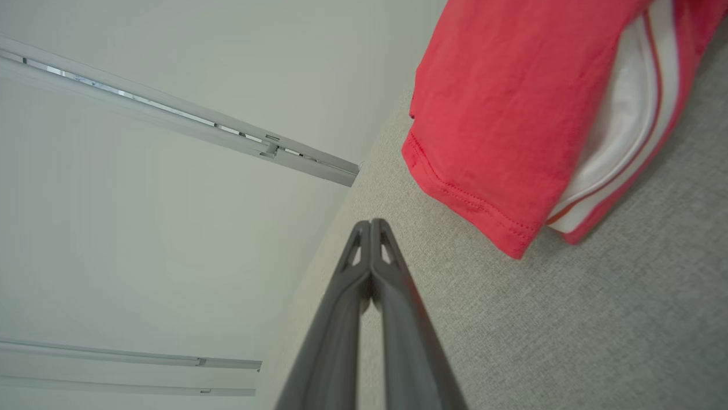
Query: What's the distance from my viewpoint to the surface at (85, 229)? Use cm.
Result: It's 75.7 centimeters away.
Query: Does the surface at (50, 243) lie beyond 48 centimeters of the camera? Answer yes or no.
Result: yes
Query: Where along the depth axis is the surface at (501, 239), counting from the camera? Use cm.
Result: 14.5 centimeters or so.
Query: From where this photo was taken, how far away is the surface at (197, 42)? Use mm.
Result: Estimated at 576 millimeters.
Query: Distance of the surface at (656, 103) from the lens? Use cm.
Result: Roughly 10.8 centimeters.
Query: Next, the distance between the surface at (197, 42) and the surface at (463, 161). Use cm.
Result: 65.2 centimeters
